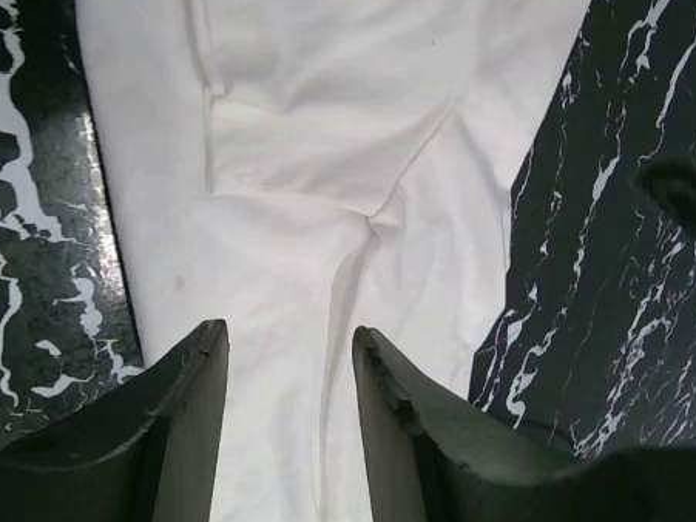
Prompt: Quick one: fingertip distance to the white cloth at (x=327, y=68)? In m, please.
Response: about 0.12 metres

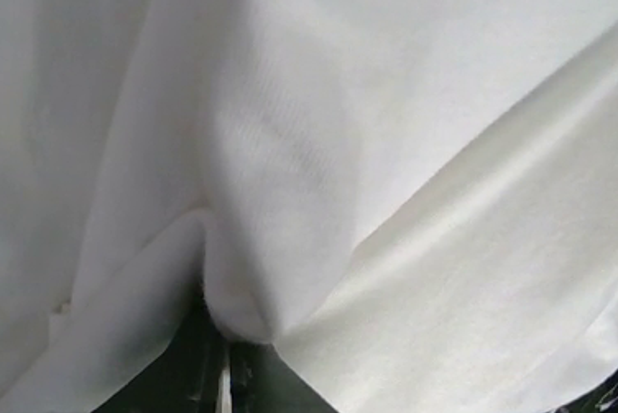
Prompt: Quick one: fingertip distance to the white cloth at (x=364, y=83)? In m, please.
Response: about 0.06 metres

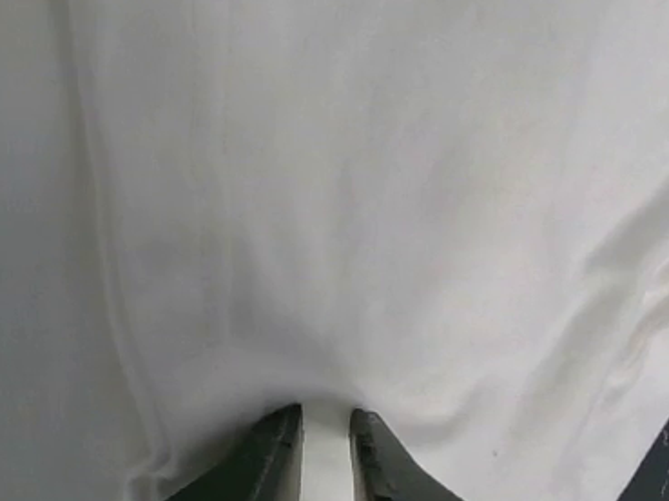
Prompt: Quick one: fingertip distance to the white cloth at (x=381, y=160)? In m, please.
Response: about 0.06 metres

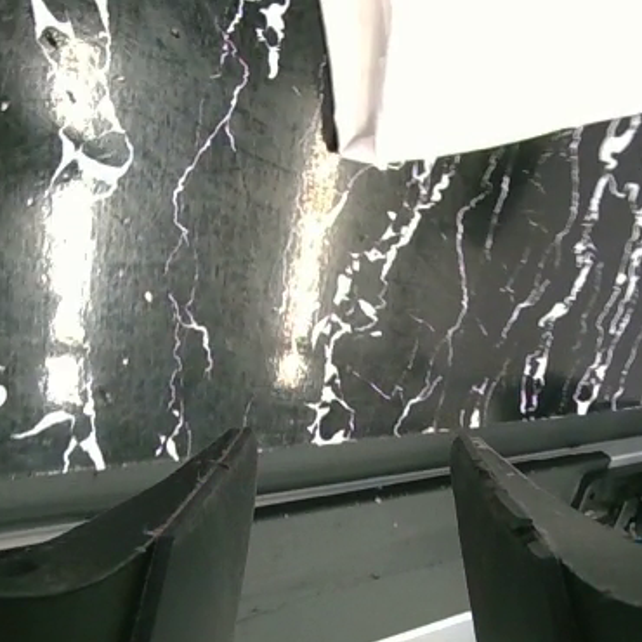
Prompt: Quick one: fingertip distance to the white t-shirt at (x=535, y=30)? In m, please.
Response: about 0.22 metres

